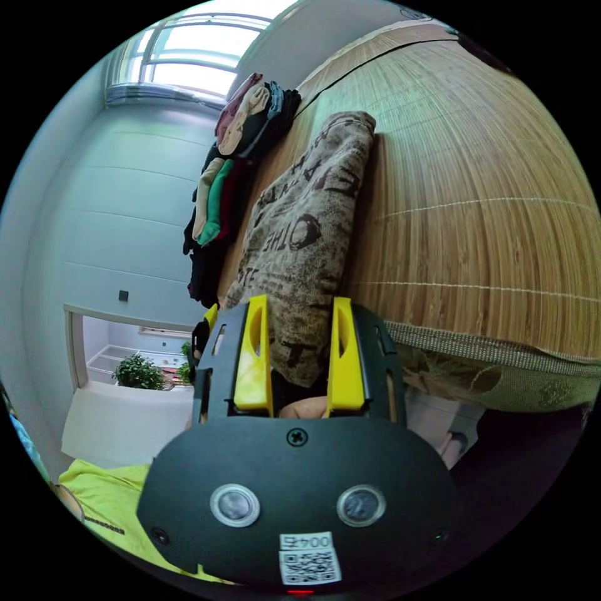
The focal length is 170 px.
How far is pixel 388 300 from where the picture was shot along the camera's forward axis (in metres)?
0.164

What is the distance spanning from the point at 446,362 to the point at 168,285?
7.744 ft

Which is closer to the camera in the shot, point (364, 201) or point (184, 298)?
point (364, 201)

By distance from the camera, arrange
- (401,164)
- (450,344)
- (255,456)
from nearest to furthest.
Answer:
(255,456) → (450,344) → (401,164)

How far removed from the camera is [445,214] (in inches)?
4.61

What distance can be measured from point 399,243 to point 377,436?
0.573 ft

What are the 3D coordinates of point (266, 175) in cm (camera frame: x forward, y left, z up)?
(63.8, 16.2, 57.7)

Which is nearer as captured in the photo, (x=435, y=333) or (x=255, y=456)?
(x=255, y=456)

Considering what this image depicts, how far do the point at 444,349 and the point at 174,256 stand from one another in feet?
7.816

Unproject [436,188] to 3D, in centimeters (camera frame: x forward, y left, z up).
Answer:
(12.1, -13.5, 12.0)

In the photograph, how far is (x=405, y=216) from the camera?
0.152 m

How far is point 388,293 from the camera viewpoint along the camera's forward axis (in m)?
0.165

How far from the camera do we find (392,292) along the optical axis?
6.39 inches

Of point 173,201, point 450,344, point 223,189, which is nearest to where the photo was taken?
point 450,344

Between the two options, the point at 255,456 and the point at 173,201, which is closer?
the point at 255,456

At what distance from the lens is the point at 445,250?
120mm

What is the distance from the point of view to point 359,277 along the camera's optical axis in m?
0.197

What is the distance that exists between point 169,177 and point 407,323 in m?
2.803

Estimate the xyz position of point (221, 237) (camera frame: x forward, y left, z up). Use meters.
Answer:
(0.881, 0.461, 0.388)

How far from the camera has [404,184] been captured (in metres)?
0.150

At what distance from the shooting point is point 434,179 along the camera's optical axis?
0.121 metres

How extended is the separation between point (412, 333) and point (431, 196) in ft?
0.458

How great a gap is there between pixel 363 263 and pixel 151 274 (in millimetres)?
2319
